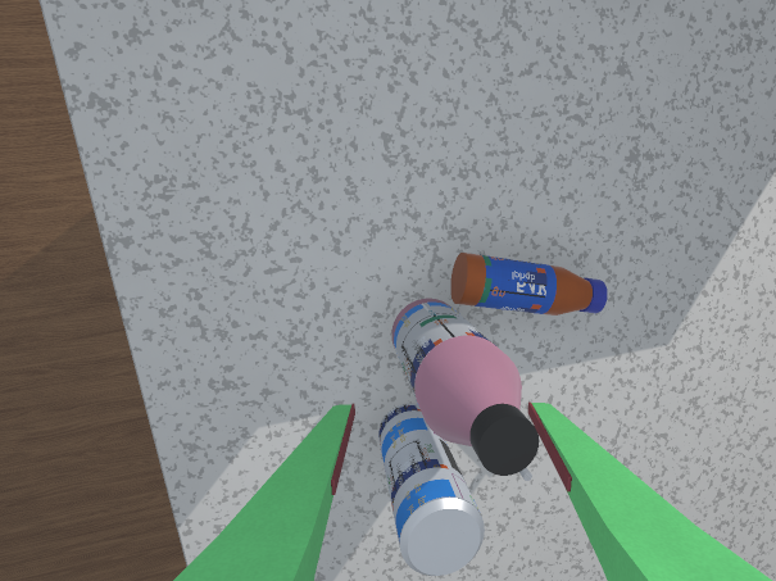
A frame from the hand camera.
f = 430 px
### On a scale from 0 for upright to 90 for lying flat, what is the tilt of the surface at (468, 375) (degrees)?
27

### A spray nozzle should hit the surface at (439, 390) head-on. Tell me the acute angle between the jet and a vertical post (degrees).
63

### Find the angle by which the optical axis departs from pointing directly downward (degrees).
13

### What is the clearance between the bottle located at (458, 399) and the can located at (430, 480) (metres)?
0.032

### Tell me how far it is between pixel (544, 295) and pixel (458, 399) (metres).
0.152

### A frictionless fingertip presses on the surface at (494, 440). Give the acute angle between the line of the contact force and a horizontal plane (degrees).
90

